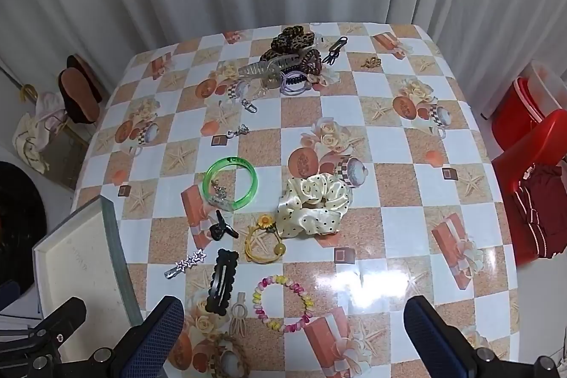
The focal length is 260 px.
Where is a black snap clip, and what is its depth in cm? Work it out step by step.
Pixel: (223, 280)
Edges: (215, 314), (229, 250)
Span in pixels = √((229 - 215)² + (314 - 250)²) = 66 px
True span ≈ 8.1 cm
Distance from the camera = focal length · true span / span in pixels = 260 · 8.1 / 66 = 31.9 cm
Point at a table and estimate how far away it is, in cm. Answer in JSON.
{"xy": [384, 232], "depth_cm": 31.8}
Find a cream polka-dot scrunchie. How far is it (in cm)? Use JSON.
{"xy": [314, 204], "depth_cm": 31.3}
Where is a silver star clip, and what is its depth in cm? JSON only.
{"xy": [185, 263], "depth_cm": 32.0}
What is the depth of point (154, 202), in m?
0.350
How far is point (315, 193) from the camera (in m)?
0.305
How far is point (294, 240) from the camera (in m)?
0.321
